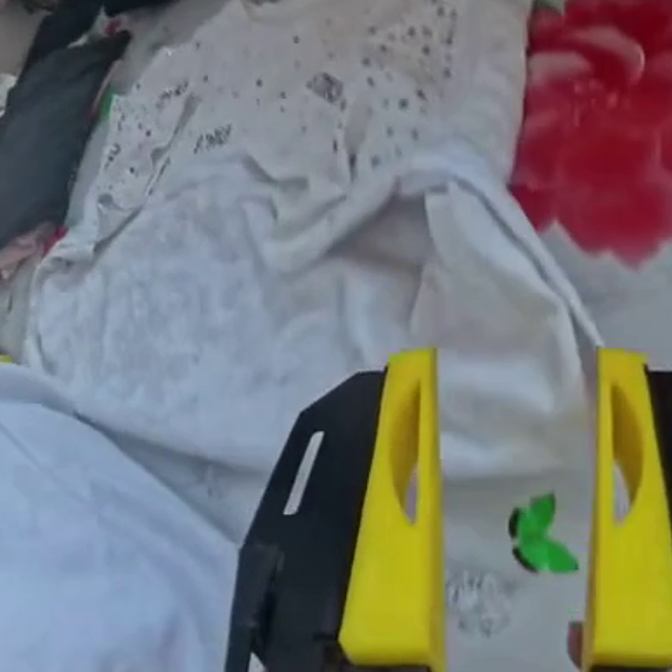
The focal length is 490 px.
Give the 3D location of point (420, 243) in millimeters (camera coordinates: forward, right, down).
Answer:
(281, 47, -54)

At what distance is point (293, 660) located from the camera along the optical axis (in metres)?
0.061

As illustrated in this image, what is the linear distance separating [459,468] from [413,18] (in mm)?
340

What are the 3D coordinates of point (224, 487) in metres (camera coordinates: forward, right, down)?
(0.333, -0.080, 0.101)

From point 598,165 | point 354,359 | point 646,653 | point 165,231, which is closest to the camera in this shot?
point 646,653

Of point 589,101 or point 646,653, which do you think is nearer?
point 646,653

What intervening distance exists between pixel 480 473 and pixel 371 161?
0.214m

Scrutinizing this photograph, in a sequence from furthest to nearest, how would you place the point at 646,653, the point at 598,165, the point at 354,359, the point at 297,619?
the point at 354,359, the point at 598,165, the point at 297,619, the point at 646,653

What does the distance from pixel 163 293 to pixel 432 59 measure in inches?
11.23

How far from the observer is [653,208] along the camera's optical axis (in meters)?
0.206

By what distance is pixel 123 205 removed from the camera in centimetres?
51.9

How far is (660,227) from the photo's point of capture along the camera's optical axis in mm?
202

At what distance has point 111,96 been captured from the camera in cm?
67.8

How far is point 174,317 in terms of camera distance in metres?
0.410

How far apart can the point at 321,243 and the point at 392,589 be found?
0.274 meters

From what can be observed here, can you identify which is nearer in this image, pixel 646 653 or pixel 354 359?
pixel 646 653

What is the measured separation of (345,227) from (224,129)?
0.698 ft

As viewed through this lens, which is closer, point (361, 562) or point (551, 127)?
point (361, 562)

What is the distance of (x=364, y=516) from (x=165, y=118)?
55.8 centimetres

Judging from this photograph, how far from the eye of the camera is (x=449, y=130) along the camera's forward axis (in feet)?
0.952

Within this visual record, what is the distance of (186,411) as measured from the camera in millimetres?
373

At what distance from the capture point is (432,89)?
12.29 inches

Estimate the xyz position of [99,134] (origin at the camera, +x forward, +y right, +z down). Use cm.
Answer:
(66.4, -35.5, -28.4)
